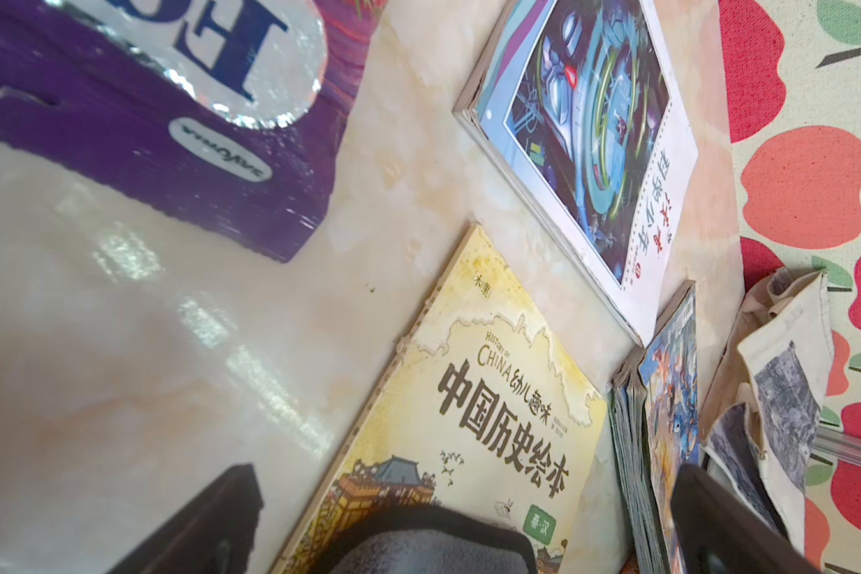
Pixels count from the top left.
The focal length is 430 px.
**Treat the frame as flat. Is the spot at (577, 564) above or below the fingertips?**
Below.

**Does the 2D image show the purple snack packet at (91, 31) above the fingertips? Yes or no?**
Yes.

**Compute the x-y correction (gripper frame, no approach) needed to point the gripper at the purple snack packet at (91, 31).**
7 cm left; 8 cm up.

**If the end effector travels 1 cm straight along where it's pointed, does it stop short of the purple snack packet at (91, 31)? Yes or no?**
Yes.

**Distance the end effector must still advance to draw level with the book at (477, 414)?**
8 cm.

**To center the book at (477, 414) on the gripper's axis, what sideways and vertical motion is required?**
1 cm right; 7 cm down.

